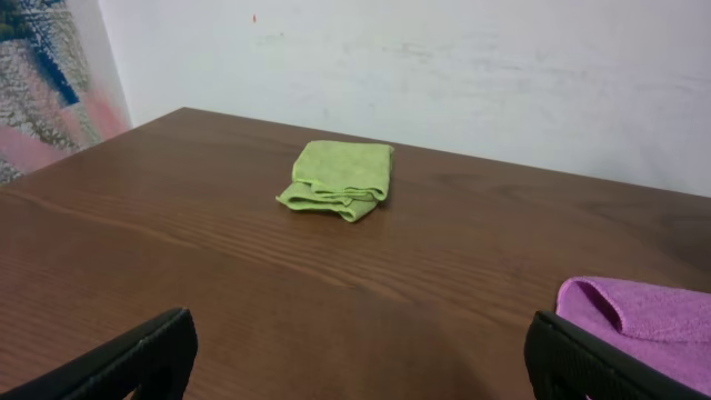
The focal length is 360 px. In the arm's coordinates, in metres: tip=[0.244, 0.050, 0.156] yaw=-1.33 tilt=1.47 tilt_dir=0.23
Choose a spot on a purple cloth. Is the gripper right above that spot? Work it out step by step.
Purple cloth: at (650, 318)
Where the gripper would land: below the picture
Offset right in the picture ≈ 0.266 m
Offset up in the picture ≈ 0.148 m
Picture right, in the arm's axes = (cos(yaw), sin(yaw)) = (cos(-1.33), sin(-1.33)) = (0.238, -0.971)
Picture up, in the arm's axes = (-sin(yaw), cos(yaw)) = (0.971, 0.238)
Move = offset right · picture right + offset up · picture up = 0.266 · (0.238, -0.971) + 0.148 · (0.971, 0.238) = (0.207, -0.223) m
New position = tip + move = (0.244, 0.050) + (0.207, -0.223) = (0.451, -0.173) m
Length of the move = √(0.207² + (-0.223)²) = 0.304 m
Lined up (within 0.02 m)? 0.304 ≥ 0.02, so no
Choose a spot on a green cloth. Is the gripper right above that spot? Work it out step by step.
Green cloth: at (341, 170)
Where the gripper would land: below the picture
Offset right in the picture ≈ -0.013 m
Offset up in the picture ≈ 0.339 m
Picture right, in the arm's axes = (cos(yaw), sin(yaw)) = (cos(-1.33), sin(-1.33)) = (0.238, -0.971)
Picture up, in the arm's axes = (-sin(yaw), cos(yaw)) = (0.971, 0.238)
Move = offset right · picture right + offset up · picture up = -0.013 · (0.238, -0.971) + 0.339 · (0.971, 0.238) = (0.326, 0.093) m
New position = tip + move = (0.244, 0.050) + (0.326, 0.093) = (0.570, 0.143) m
Length of the move = √(0.326² + 0.093²) = 0.339 m
Lined up (within 0.02 m)? 0.339 ≥ 0.02, so no
